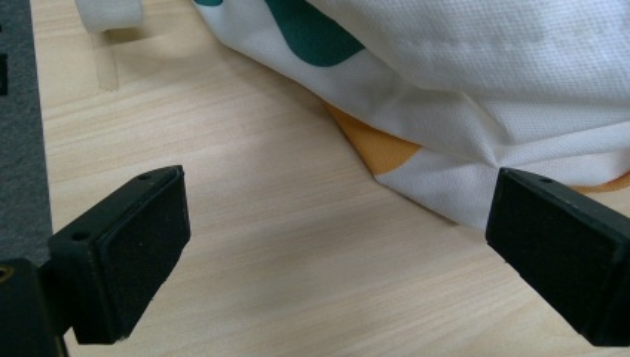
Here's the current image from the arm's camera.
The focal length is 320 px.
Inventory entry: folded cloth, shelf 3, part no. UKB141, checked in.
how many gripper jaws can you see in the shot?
Two gripper jaws are visible.
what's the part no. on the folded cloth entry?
The part no. for the folded cloth is UKB141.
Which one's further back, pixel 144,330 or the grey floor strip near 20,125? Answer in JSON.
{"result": "grey floor strip near 20,125"}
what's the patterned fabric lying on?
The patterned fabric is lying on a light wood-grain surface.
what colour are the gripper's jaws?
black
